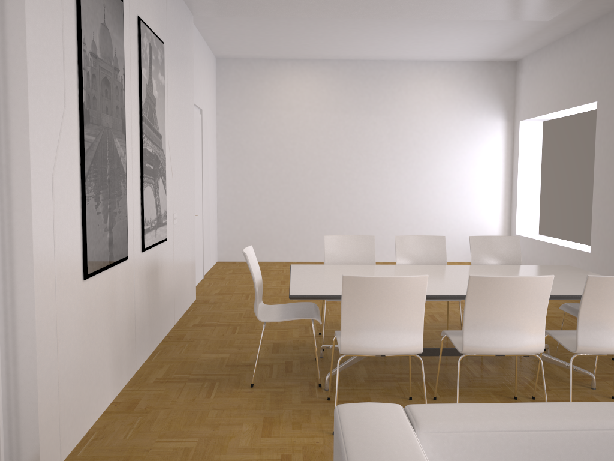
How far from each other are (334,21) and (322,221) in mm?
3547

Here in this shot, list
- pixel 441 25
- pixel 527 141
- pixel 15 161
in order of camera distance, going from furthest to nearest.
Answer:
pixel 527 141
pixel 441 25
pixel 15 161

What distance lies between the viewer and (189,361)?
13.8ft

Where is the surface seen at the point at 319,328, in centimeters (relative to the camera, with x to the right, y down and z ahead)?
(12, 102, 495)

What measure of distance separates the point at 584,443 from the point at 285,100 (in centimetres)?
836

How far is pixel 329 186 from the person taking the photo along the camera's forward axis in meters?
9.29

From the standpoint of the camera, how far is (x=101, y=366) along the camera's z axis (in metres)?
3.26

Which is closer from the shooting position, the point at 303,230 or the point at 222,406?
the point at 222,406

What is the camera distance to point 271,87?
30.0 feet

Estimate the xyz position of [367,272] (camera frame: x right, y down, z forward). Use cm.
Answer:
(47, 42, 415)

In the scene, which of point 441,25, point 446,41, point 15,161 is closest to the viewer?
point 15,161

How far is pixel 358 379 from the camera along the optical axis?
3.87 m

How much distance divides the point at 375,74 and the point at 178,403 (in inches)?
280

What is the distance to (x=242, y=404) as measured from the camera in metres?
3.42

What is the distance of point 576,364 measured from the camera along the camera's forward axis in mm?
4201

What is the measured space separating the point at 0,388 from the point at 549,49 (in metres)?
8.25

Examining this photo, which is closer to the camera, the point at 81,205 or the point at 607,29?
the point at 81,205

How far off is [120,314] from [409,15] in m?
4.59

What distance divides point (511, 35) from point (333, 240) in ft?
15.3

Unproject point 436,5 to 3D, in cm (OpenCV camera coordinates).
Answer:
(140, -230, 572)

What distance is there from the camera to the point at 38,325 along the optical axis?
2.45 m

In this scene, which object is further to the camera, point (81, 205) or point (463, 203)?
point (463, 203)

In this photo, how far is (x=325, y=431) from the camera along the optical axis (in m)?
3.06
